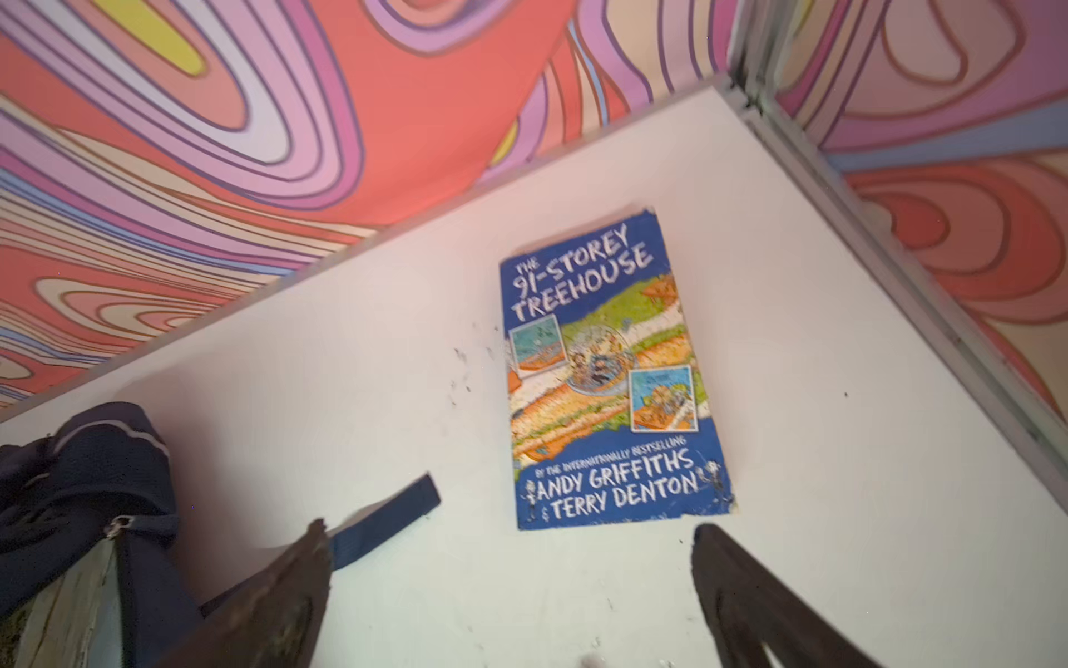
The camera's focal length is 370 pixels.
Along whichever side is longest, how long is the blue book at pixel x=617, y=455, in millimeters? 209 millimeters
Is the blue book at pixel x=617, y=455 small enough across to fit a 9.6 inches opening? yes
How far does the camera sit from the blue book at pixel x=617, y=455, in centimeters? 25 centimeters
